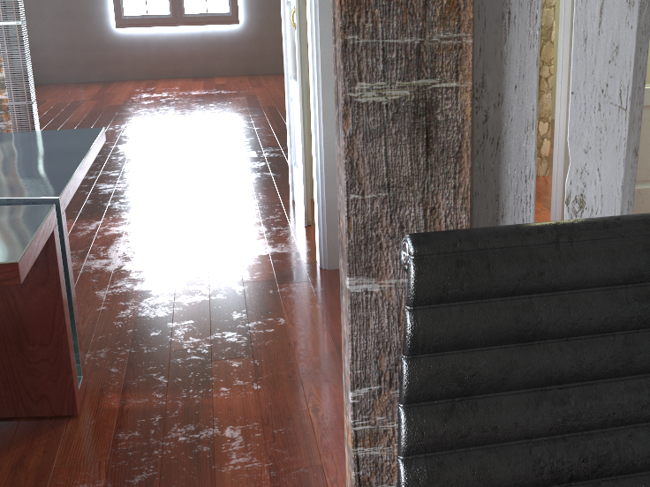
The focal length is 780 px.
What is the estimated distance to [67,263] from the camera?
8.00 ft

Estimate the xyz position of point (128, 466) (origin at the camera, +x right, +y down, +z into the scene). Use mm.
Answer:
(-534, 605, 2209)

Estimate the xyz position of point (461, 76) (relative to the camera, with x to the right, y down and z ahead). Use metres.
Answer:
(0.18, -0.22, 1.02)

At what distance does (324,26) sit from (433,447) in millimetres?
2627

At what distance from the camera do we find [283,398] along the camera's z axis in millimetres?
2509

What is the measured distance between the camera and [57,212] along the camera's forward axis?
239 centimetres

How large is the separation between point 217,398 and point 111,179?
309 cm

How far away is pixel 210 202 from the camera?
466cm

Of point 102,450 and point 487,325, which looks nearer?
point 487,325

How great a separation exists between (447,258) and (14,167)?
2333mm

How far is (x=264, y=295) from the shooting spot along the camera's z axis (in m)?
3.30

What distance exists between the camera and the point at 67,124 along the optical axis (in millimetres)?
7297

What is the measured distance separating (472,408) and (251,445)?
1551 millimetres

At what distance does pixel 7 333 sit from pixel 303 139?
6.50ft

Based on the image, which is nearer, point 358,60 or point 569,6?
point 358,60

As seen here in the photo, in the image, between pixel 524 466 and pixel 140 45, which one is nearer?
pixel 524 466

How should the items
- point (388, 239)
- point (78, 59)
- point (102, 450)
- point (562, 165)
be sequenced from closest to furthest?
point (388, 239) → point (102, 450) → point (562, 165) → point (78, 59)

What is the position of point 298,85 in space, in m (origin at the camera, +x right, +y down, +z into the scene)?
(-0.14, -0.80, 3.93)

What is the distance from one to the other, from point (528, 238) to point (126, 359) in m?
2.24

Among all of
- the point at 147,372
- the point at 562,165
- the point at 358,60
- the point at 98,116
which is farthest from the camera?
the point at 98,116

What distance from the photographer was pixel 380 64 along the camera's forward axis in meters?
1.00

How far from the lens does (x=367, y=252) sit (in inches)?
42.7

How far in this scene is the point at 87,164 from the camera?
2.93m
